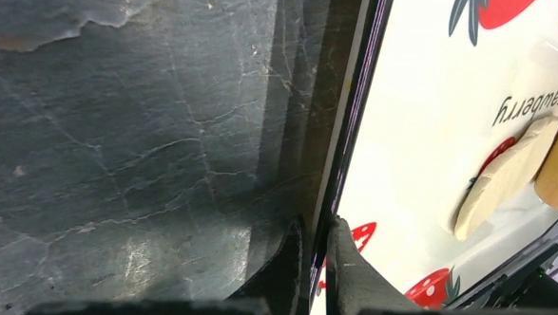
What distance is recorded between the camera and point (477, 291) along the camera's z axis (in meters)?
0.381

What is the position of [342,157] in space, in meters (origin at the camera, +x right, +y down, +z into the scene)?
(0.021, 0.000, 0.130)

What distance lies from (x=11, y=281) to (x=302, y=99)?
85mm

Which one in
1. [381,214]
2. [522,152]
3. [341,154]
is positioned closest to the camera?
[341,154]

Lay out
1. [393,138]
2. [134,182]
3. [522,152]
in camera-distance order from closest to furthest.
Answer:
1. [134,182]
2. [393,138]
3. [522,152]

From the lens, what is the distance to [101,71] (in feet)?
0.285

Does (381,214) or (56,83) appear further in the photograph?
(381,214)

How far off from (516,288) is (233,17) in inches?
21.01

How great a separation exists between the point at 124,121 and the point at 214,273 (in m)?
0.066

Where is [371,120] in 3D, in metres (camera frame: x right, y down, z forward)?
(0.032, -0.013, 0.139)

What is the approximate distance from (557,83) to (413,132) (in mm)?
126

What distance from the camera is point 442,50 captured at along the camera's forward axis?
0.141 metres

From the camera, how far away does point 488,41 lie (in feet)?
0.509

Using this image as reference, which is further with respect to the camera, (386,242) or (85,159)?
(386,242)

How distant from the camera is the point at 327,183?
134 mm

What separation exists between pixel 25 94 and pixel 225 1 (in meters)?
0.043

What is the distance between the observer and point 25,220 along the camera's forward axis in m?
0.094

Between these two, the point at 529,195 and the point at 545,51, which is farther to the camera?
the point at 529,195

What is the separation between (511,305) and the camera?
0.481m

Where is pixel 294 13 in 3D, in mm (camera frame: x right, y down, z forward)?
(4, -36, 105)

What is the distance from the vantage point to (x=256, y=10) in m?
0.099

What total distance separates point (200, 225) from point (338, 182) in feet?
0.150

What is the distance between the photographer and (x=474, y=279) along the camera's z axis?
13.93 inches
